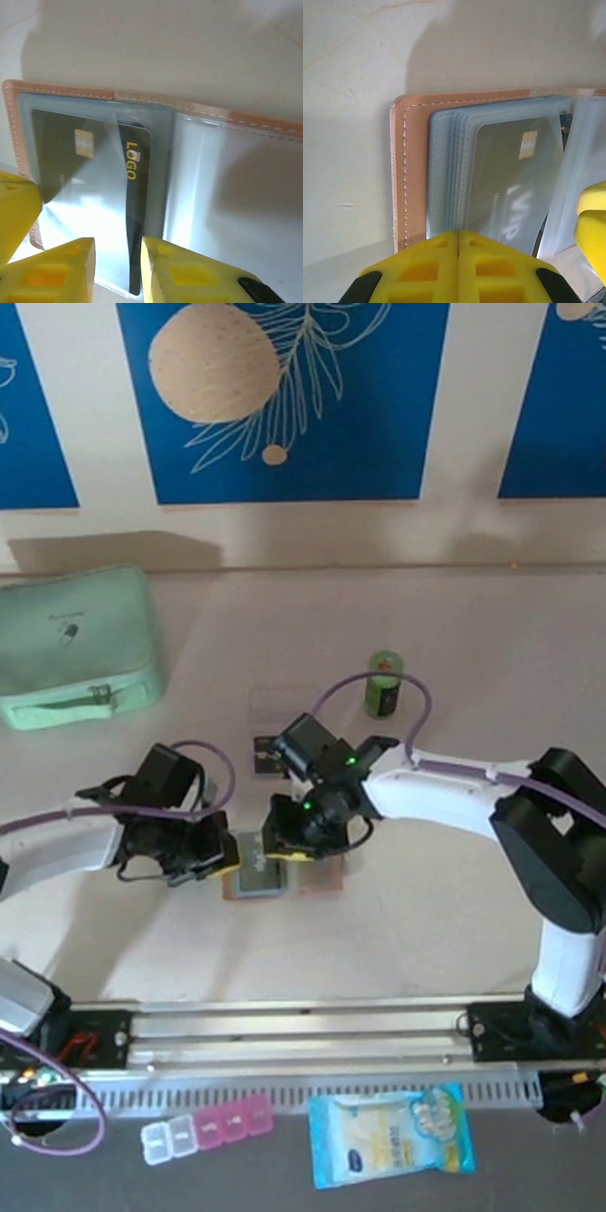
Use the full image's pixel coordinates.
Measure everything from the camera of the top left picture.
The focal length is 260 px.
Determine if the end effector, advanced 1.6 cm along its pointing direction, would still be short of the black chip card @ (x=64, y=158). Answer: yes
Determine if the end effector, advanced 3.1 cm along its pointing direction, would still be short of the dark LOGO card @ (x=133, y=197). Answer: no
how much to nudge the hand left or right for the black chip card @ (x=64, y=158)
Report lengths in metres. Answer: 0.023 m to the left
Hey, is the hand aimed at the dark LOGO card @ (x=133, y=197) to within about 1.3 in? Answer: yes
